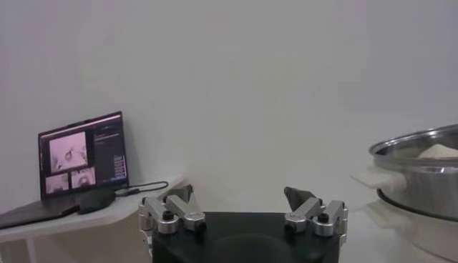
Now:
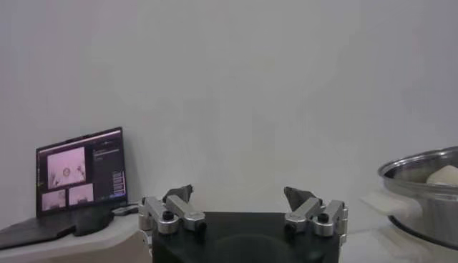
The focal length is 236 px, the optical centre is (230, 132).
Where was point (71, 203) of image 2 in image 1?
[73, 186]
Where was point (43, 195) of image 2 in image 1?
[46, 178]
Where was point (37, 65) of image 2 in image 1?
[35, 50]
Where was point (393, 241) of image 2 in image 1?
[380, 213]
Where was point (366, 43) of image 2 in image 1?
[364, 26]
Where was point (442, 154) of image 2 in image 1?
[431, 134]
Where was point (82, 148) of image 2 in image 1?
[83, 133]
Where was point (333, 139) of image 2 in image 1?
[329, 122]
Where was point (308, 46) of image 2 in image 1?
[305, 29]
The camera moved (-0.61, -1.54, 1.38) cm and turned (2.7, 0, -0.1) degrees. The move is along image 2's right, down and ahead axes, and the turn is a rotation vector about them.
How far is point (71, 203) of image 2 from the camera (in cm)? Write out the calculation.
In image 1: (73, 186)
Lens distortion: small
With the camera's turn undone = (73, 186) rotated by (-2.7, 0, 0.1) degrees = (71, 198)
Parallax in y = 198 - 203 = -5 px, too small to triangulate
Depth ≈ 78.1 cm
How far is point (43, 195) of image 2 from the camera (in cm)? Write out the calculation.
In image 1: (46, 178)
Lens distortion: small
With the camera's turn undone = (46, 178) rotated by (-2.7, 0, 0.1) degrees = (44, 189)
Parallax in y = 189 - 195 = -6 px, too small to triangulate
Depth ≈ 81.6 cm
